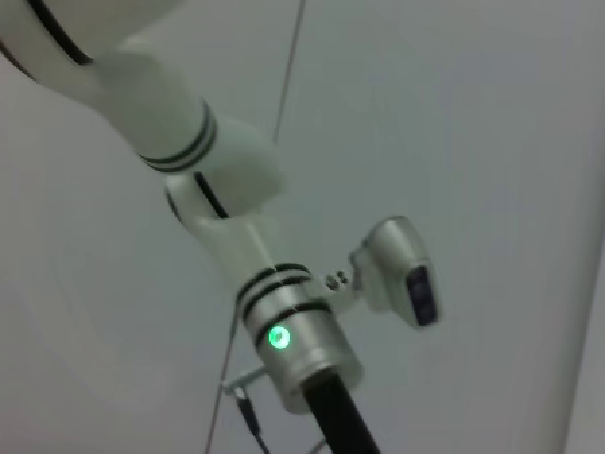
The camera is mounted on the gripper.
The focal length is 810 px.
Q: Which of these two is further from the camera: point column 411, row 109, point column 31, row 0?
1) point column 411, row 109 2) point column 31, row 0
A: 1)
Q: In the actual world, point column 31, row 0 is how far from point column 49, row 314?
1) 9 inches 2) 17 inches
A: 2)
Q: So how far away from us is point column 510, row 325 in this picture?
1) 9 inches 2) 35 inches 3) 67 inches 4) 18 inches
A: 2)
Q: What's the depth of point column 442, row 212 in this frame?
1) 20 inches 2) 34 inches
A: 2)
Q: What distance separates point column 411, row 109 from point column 510, row 325?
1) 10 inches 2) 15 inches 3) 22 inches 4) 34 inches
A: 1)
Q: Range to point column 49, row 314?
1) 31 inches 2) 15 inches 3) 61 inches
A: 1)
